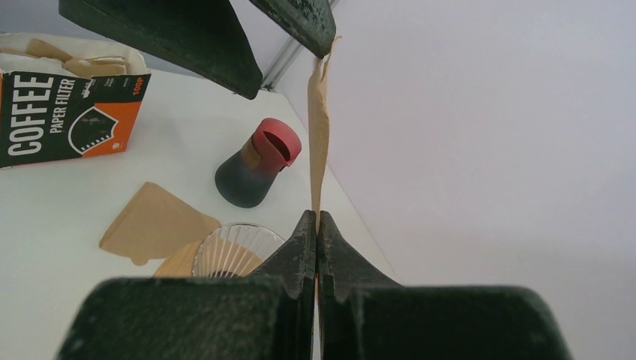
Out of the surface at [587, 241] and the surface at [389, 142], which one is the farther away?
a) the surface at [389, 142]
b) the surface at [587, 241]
a) the surface at [389, 142]
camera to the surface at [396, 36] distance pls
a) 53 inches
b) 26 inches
b) 26 inches
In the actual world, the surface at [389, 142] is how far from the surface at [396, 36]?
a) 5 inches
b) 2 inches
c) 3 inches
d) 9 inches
d) 9 inches
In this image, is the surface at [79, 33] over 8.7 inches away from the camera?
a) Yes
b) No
a) Yes
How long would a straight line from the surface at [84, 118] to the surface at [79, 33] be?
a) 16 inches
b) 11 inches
b) 11 inches
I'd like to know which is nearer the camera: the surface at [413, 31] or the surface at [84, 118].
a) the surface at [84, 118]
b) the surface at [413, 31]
a) the surface at [84, 118]
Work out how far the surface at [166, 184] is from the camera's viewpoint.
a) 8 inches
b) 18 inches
b) 18 inches
